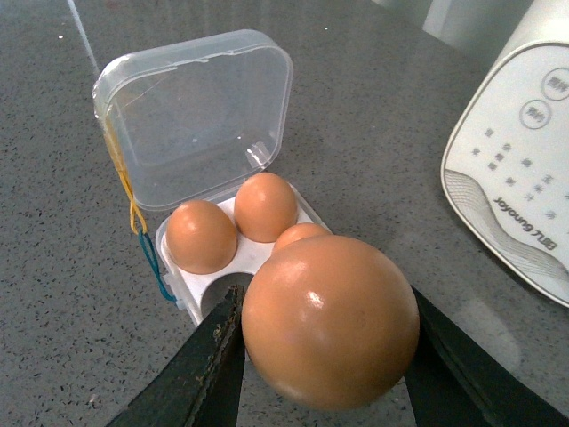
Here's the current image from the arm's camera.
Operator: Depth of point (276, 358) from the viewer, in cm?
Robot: 7
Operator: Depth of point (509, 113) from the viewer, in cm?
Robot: 21
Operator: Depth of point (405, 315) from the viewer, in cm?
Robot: 8
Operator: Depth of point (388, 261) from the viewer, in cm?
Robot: 9
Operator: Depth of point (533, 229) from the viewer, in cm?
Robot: 22
